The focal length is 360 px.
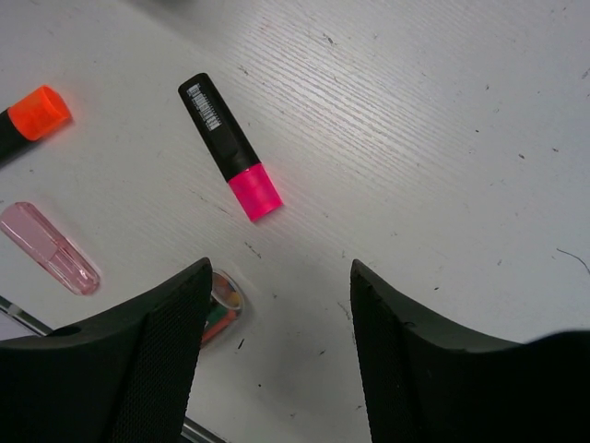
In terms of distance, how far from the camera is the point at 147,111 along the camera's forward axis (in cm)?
25.8

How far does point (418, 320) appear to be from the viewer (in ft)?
0.28

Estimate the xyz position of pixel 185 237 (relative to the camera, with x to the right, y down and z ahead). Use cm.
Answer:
(-8.1, 0.8, 26.7)

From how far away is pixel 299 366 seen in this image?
0.890 feet

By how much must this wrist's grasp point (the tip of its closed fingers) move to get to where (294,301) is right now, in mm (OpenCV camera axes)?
(6, 38, 116)

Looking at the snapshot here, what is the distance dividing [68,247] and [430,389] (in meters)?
0.29

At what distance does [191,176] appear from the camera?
0.26m

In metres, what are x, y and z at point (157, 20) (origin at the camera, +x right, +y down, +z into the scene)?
(-0.097, -0.144, 0.250)

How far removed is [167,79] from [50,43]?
9.1 centimetres

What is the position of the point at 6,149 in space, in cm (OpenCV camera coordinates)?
(-20.9, -5.6, 25.8)

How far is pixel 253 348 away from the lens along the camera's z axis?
0.894 feet

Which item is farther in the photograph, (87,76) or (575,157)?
(87,76)

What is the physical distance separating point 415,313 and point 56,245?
273mm

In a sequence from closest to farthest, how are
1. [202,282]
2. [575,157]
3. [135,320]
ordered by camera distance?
1. [135,320]
2. [202,282]
3. [575,157]

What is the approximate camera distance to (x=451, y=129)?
24.3cm

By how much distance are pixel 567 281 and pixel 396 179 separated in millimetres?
138

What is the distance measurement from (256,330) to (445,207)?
6.41 inches

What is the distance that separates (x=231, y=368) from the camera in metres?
0.28

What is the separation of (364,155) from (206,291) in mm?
155

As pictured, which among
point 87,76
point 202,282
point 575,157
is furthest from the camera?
point 87,76

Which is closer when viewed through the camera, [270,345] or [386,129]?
[386,129]

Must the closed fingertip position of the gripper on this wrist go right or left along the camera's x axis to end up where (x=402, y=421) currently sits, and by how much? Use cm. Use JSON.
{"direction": "right", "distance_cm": 2.9}

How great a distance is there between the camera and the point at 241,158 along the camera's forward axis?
243 mm

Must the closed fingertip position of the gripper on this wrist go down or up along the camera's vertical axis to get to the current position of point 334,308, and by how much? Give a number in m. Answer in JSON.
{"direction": "down", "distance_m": 0.043}

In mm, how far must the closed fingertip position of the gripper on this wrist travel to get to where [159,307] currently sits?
63

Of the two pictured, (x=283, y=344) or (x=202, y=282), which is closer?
(x=202, y=282)

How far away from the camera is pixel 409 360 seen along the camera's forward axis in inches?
2.83
